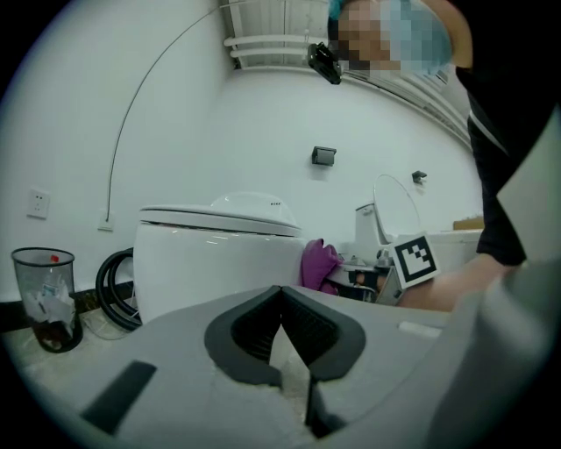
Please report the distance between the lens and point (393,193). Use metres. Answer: 0.650 metres
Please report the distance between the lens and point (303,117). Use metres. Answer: 1.064 metres
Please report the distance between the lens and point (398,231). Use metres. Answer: 0.550 metres
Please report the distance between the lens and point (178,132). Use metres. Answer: 0.728 metres
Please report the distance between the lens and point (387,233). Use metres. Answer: 0.538 metres
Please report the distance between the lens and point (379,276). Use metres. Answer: 0.172 metres
